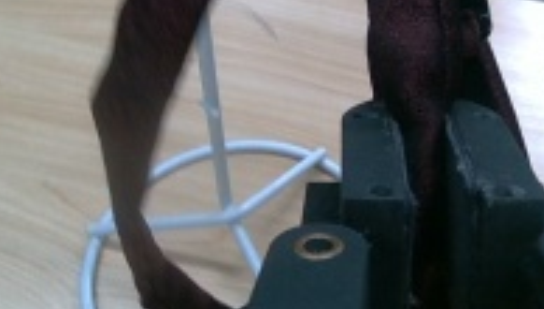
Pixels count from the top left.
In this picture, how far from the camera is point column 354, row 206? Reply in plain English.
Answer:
77 mm, roughly.
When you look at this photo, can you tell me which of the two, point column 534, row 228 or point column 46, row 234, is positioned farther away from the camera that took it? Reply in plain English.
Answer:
Point column 46, row 234.
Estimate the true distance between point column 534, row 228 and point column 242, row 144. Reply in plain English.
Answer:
258 mm or so.
